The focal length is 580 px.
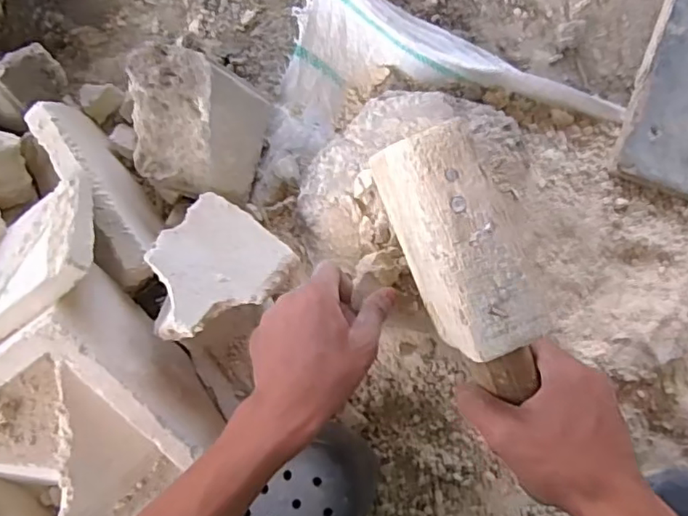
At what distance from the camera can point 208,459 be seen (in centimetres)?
34.2

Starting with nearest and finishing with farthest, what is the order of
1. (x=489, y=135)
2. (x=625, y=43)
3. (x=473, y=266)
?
(x=473, y=266) → (x=489, y=135) → (x=625, y=43)

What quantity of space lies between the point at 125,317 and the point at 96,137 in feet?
0.588

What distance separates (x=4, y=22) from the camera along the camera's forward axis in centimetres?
55.9

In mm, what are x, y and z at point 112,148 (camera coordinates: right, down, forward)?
(-223, -106, 542)

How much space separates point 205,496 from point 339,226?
0.236 meters

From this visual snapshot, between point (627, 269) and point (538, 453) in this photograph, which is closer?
point (538, 453)

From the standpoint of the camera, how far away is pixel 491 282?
337 millimetres

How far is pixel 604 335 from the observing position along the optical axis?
0.468 m

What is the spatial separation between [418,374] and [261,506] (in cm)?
16.7

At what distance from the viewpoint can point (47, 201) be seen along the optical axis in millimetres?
448

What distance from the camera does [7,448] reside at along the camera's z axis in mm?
433

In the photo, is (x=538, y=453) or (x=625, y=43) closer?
(x=538, y=453)

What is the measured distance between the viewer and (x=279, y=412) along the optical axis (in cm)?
35.5

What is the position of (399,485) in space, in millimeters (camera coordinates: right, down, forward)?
(48, 199, 511)

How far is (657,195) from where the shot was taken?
0.489m

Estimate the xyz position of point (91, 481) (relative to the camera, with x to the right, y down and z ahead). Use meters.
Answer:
(-0.207, 0.183, 0.460)

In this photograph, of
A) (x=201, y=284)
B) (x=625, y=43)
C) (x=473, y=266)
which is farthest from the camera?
(x=625, y=43)

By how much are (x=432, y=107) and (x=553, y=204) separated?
0.414ft

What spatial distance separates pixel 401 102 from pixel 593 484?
0.303 meters

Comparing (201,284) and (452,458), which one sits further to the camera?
(452,458)

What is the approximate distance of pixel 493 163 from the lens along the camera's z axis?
467 mm

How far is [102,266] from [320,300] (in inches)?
8.13
